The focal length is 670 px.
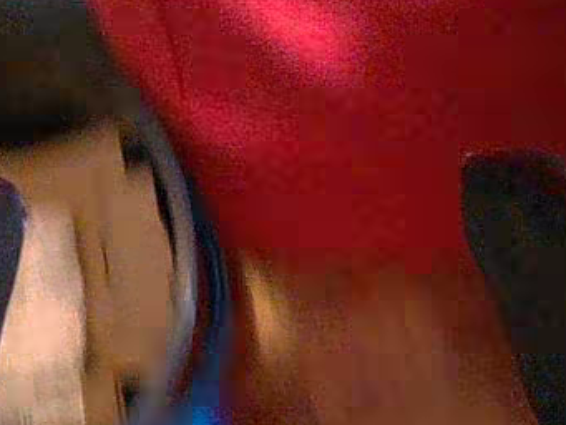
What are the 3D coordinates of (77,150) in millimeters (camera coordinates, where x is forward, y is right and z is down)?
(408, -127, -37)

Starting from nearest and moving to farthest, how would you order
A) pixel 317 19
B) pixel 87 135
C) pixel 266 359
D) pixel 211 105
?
pixel 317 19 < pixel 211 105 < pixel 87 135 < pixel 266 359

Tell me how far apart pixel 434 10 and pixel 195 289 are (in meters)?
0.165

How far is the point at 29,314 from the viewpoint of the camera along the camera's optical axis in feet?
1.370

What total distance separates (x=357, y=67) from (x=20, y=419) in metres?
0.299

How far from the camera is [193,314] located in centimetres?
32.4

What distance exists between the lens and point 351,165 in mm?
380

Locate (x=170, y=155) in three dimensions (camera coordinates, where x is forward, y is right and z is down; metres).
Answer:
(0.335, -0.057, -0.027)

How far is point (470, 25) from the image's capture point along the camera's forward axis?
285mm

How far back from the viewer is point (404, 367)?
1.851ft

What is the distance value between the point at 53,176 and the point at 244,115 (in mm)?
155

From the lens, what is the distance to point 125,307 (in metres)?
0.401

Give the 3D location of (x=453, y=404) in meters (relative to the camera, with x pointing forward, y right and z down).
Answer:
(0.558, 0.143, 0.163)

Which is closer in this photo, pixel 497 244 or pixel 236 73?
pixel 497 244

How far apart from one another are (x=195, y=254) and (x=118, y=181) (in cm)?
8.9

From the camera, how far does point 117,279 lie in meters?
0.400

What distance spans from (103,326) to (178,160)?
122mm

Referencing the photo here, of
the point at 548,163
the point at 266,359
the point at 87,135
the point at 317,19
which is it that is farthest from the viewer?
the point at 266,359

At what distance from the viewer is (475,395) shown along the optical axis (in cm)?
55.9

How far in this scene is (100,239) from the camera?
406 mm

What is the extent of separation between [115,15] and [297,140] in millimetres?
110

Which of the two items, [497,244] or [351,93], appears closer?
[497,244]

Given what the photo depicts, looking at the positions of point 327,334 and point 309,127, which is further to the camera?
point 327,334
